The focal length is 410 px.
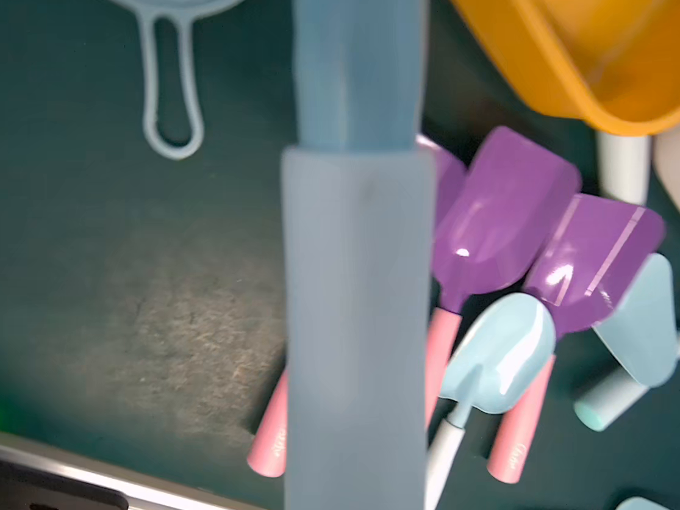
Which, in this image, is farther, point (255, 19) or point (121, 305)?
point (121, 305)

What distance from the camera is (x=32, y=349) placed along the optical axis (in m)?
0.228

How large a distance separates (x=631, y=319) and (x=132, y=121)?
348 millimetres

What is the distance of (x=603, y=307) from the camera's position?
272mm

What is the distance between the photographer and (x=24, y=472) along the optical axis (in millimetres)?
240

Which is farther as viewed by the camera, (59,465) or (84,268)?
(59,465)

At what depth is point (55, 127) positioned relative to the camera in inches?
8.07

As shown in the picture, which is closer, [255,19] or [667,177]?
[255,19]

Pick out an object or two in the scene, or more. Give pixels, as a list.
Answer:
- pale blue shovel (355,306)

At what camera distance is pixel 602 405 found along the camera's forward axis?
0.962 ft

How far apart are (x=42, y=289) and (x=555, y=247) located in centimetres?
29.9

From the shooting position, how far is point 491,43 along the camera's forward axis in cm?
20.9

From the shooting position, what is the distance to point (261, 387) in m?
0.263

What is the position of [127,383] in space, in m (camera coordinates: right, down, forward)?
(-0.128, 0.074, 0.244)

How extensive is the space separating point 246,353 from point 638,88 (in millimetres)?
251

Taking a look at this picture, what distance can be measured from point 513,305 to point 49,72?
277 mm

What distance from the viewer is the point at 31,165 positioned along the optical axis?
0.207 m

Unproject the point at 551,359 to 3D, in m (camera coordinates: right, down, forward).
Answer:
(0.155, 0.072, 0.288)
